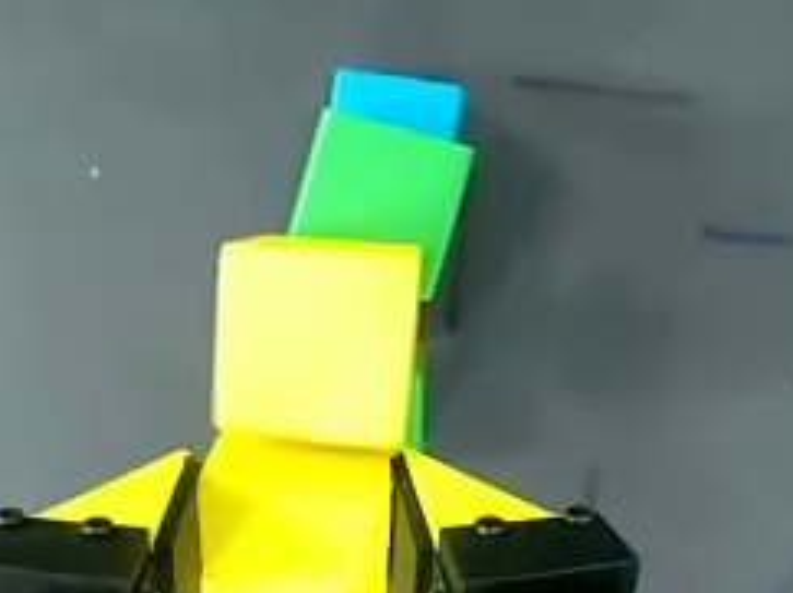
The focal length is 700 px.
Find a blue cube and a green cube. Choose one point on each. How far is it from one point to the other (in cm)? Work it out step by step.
Blue cube: pixel (417, 103), depth ≈ 15.5 cm
Green cube: pixel (381, 181), depth ≈ 12.8 cm
Gap across the image ≈ 2.2 cm
Depth gap = 15.5 - 12.8 = 2.7 cm
Distance = √(gap across the image² + depth gap²) = √(2.2² + 2.7²) = 3.5 cm
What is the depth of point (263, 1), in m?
0.192
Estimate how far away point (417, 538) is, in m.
0.083
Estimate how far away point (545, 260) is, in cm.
17.9
